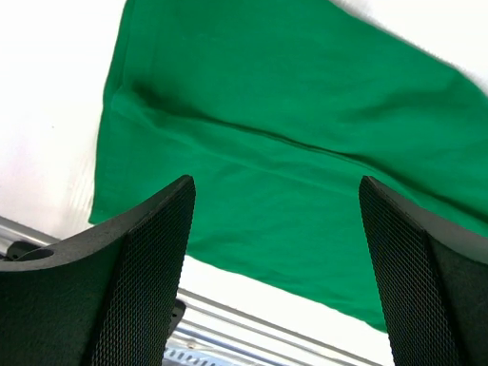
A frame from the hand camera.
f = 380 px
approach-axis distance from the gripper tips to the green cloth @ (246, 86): 14 centimeters
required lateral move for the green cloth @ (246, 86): left
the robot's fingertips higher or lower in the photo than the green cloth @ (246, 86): lower
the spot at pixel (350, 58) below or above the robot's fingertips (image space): above
